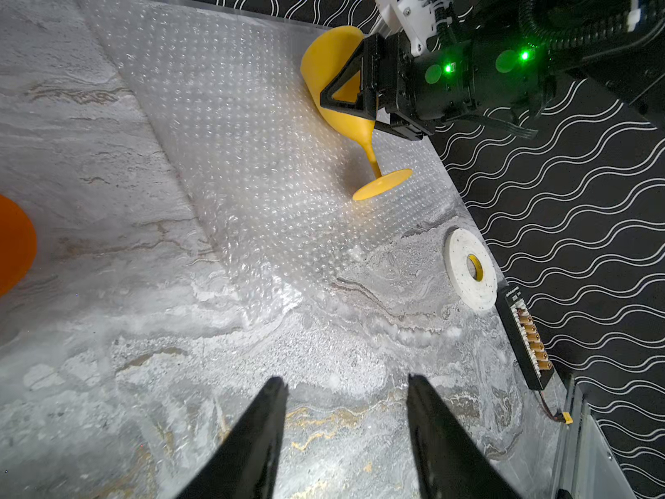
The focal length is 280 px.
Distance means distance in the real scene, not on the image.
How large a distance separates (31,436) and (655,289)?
682 mm

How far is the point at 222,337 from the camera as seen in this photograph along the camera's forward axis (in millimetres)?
222

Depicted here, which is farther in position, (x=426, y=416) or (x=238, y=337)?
(x=238, y=337)

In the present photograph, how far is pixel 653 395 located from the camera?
1.418 ft

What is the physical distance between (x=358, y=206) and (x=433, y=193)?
0.176 meters

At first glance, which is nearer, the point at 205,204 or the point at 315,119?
the point at 205,204

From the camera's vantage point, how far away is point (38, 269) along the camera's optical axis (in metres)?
0.180

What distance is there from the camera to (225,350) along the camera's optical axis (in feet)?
0.724

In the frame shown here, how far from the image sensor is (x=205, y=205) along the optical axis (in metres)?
0.244

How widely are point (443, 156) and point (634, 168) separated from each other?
0.951 feet

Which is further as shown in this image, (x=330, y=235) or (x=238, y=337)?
(x=330, y=235)

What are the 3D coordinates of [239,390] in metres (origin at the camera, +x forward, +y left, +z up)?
(0.218, 0.069, -0.098)

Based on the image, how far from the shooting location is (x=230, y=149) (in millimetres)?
272

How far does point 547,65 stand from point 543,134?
306 mm

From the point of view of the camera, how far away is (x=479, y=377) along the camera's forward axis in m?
0.374

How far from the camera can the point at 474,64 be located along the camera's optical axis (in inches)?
8.17

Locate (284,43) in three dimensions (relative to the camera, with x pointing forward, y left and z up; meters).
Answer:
(0.358, 0.062, 0.251)

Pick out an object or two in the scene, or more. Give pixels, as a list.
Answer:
- yellow wine glass [352,125]
